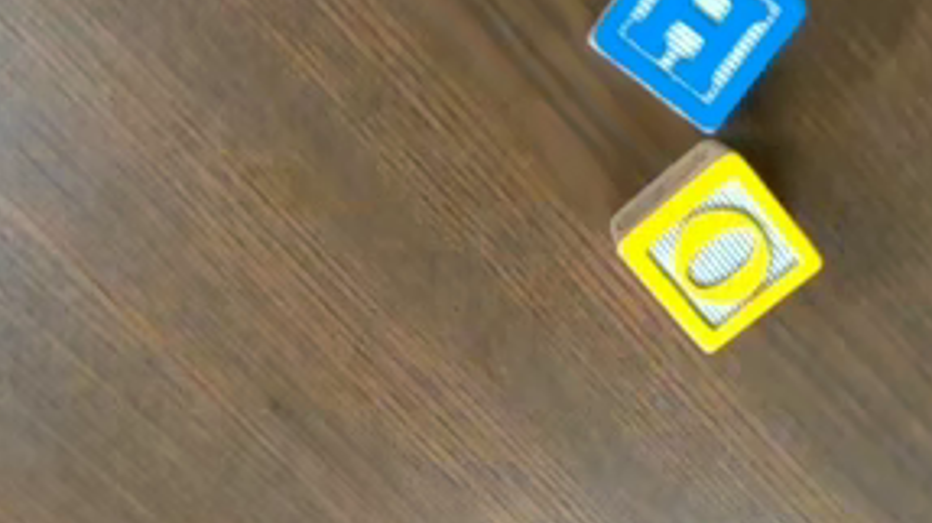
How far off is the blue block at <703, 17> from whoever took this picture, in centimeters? About 19.6 centimeters from the camera.
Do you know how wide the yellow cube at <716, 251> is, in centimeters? Approximately 2.9 centimeters.
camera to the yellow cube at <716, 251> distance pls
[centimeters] 21.0 centimeters, roughly.
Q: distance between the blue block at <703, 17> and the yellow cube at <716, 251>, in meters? Close to 0.045 meters.
